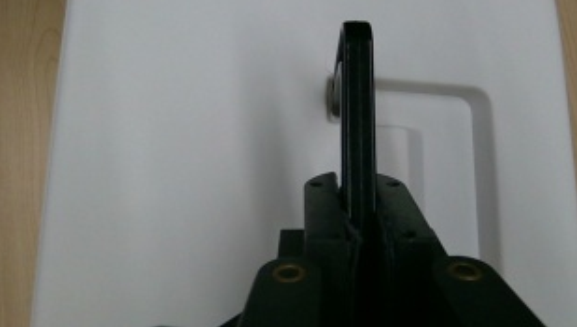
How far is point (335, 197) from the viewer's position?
10.0cm

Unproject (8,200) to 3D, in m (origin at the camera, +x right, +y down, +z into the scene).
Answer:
(-0.179, 0.024, 0.271)

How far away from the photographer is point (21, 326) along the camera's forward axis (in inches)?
10.13

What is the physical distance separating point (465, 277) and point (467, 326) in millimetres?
13

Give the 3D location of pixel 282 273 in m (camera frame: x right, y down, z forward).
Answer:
(-0.001, 0.019, 0.071)

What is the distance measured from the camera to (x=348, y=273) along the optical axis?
0.077m

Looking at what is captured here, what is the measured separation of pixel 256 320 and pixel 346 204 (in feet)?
0.137

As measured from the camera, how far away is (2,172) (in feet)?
0.899

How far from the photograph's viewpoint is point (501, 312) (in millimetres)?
57

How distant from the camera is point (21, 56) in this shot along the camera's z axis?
11.37 inches

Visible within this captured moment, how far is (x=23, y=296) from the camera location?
10.28 inches

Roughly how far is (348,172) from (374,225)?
0.013 meters

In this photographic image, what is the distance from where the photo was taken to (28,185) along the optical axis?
0.898ft

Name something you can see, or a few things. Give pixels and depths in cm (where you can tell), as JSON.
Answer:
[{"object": "thin black handle", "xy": [355, 94], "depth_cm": 9.5}, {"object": "white lid", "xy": [193, 141]}]
